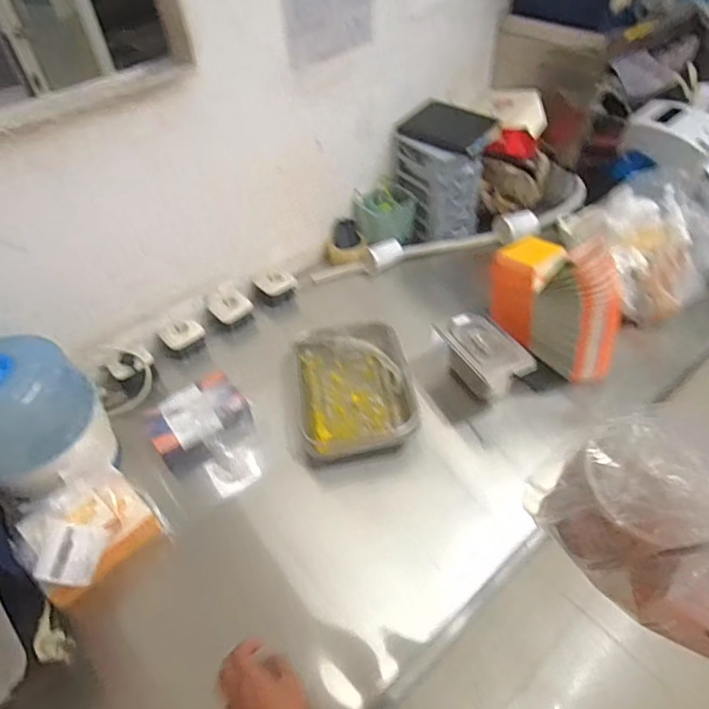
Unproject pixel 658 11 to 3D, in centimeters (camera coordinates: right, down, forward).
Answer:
(69.2, -78.0, 118.3)

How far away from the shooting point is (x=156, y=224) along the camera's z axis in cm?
101.2

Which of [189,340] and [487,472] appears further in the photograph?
[189,340]

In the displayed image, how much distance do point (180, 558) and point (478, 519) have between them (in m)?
0.556

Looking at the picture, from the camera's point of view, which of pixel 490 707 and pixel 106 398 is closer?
pixel 106 398

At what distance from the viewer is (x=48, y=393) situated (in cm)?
80.3

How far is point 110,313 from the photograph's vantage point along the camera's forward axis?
1.034m

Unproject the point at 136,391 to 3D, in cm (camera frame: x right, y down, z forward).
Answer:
(-45.4, 7.7, 108.3)

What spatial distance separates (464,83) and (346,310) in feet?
2.220

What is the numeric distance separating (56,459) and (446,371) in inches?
28.58

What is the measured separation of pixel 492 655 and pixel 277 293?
3.664ft

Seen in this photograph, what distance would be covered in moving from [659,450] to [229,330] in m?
0.992

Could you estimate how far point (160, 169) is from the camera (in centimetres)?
95.7

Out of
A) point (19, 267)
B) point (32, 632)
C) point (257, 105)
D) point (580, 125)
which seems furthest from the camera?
point (580, 125)

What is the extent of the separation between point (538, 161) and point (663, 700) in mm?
1453

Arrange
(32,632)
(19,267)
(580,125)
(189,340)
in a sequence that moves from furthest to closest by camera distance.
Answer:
1. (580,125)
2. (189,340)
3. (19,267)
4. (32,632)

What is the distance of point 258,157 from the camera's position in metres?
1.074

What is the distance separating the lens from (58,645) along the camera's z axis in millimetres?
745

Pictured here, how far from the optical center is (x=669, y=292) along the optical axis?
42.39 inches

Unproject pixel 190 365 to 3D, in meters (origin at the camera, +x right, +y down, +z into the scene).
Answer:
(-0.361, 0.024, 1.149)

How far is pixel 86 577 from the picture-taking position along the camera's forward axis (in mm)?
750

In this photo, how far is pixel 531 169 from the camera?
54.49 inches

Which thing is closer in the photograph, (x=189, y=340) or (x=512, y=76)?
(x=189, y=340)
